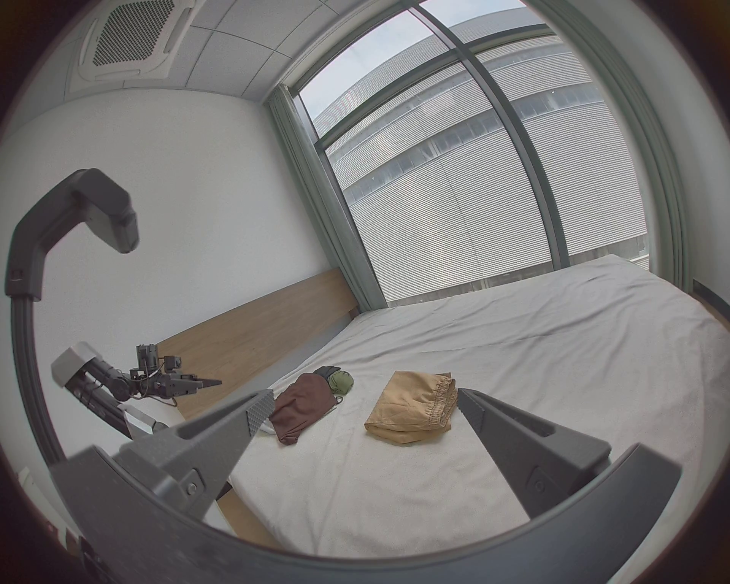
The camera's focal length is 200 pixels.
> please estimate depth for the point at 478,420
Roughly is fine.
7 cm
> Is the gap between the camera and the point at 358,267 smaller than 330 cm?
yes
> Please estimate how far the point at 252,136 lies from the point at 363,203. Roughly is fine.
124 cm
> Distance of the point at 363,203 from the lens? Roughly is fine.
161 cm
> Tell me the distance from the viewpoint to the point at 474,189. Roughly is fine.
114 cm
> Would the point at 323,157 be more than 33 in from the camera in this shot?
yes
